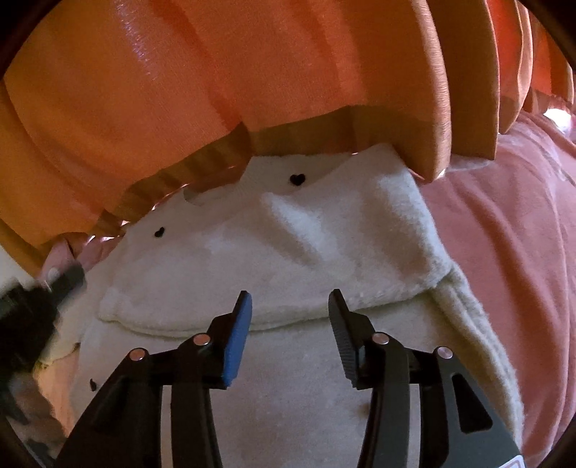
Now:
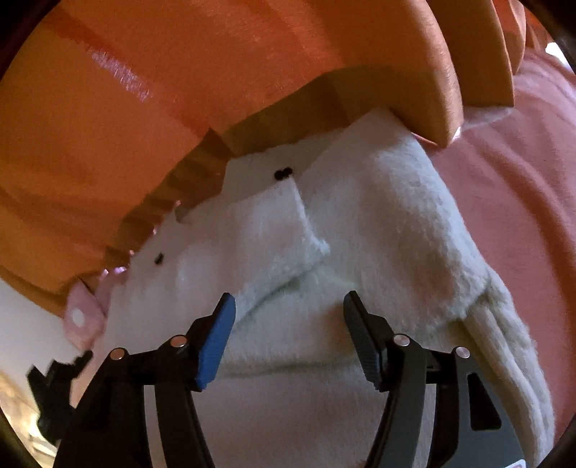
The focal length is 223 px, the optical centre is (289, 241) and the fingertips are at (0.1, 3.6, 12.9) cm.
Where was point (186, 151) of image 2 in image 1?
[212, 139]
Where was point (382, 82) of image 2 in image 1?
[393, 124]
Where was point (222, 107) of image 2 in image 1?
[261, 111]
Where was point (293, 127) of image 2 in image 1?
[312, 143]
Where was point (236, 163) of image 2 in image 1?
[257, 160]
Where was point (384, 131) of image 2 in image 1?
[386, 161]
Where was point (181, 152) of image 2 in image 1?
[207, 139]
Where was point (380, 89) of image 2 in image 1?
[389, 129]
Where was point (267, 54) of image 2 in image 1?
[311, 79]
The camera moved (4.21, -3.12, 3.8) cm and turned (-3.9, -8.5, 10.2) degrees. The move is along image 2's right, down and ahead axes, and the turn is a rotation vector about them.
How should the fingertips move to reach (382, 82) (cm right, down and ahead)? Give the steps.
In image 1: (393, 124)
Lens distortion: noticeable, but triangulation still works here
With the camera's turn undone = (393, 124) rotated by (3.9, 8.5, -10.2) degrees = (415, 71)
Shift in x = 415 − 382 = 33 px
Pixels from centre = 415 − 289 = 126 px
Depth = (focal length × move right − pixels from centre × move ahead) / shift = (223 × 4.21 − 126 × 3.8) / 33 = (938.83 − 478.8) / 33 = 460.03 / 33 = 13.9 cm
Right of the camera ≈ 7.8 cm
Down from the camera ≈ -13.3 cm
Offset = (right, down, depth) − fingertips = (7.8, -13.3, 13.9) − (0.1, 3.6, 12.9) = (7.7, -16.9, 1.0) cm
Would closing now pinch that exact spot? no
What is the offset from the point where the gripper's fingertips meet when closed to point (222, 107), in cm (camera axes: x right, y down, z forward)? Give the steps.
In image 1: (261, 111)
Lens distortion: too large to triangulate
Estimated depth ≈ 19.9 cm
Right of the camera ≈ -7.2 cm
Down from the camera ≈ -14.3 cm
Offset = (right, down, depth) − fingertips = (-7.2, -14.3, 19.9) − (0.1, 3.6, 12.9) = (-7.3, -17.9, 7.0) cm
Would closing now pinch that exact spot? no
